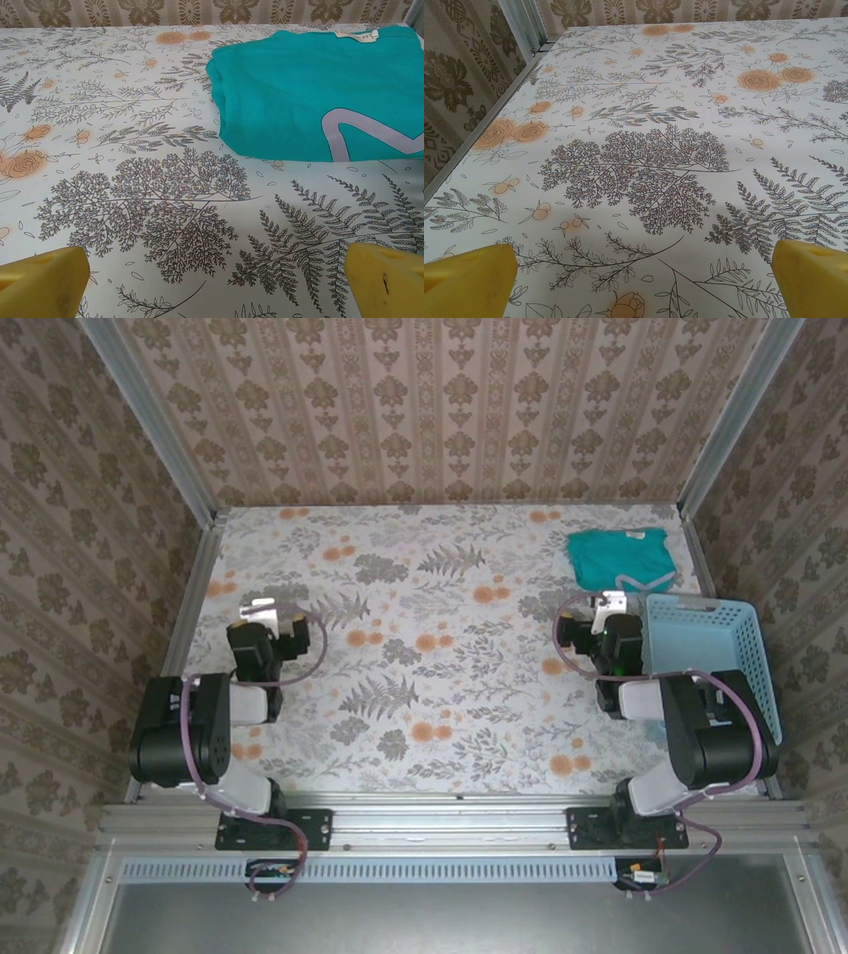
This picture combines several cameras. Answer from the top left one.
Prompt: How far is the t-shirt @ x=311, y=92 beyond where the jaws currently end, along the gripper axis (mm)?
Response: 137 mm more.

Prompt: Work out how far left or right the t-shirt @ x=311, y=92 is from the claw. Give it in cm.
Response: Something like 7.7 cm to the right.

